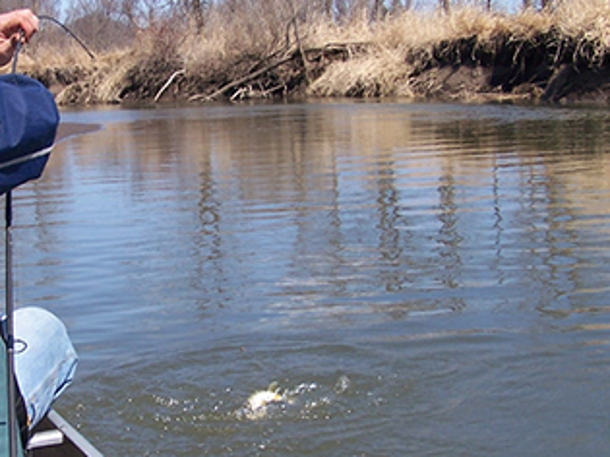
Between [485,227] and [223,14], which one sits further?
[223,14]

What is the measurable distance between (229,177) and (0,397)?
11787 mm

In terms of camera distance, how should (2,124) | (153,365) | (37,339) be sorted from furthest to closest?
(153,365) > (37,339) > (2,124)

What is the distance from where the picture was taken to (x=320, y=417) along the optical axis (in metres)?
5.06

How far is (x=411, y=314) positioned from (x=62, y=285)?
2.85 meters

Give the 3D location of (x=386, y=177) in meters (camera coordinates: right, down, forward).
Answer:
(1.00, -0.63, 13.16)

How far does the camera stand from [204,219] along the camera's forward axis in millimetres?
10722

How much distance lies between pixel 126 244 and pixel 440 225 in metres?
2.84

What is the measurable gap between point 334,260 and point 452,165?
5.89 metres

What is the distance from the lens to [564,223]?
934 cm

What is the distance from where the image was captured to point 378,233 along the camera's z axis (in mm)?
9388

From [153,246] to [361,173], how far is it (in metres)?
4.93

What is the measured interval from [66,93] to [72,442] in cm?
4098

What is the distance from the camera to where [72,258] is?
353 inches

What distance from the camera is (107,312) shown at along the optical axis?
7.07 meters

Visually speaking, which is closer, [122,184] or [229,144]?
[122,184]

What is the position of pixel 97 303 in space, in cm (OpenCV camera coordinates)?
(-147, 53, 735)

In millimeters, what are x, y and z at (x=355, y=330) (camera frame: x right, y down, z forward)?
(301, 615, 6351)

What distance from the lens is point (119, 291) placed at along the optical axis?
770 centimetres

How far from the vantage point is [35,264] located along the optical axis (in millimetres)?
8820

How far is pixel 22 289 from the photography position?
25.9ft

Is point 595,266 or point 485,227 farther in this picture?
point 485,227

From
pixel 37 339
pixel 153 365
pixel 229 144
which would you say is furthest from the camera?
pixel 229 144
